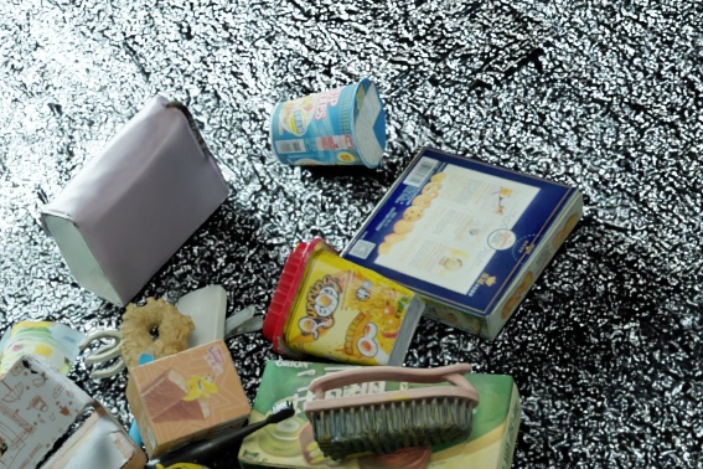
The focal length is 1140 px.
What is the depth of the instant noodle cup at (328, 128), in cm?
128.2
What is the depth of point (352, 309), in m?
1.042
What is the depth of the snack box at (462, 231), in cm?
115.9
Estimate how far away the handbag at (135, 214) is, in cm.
127.0
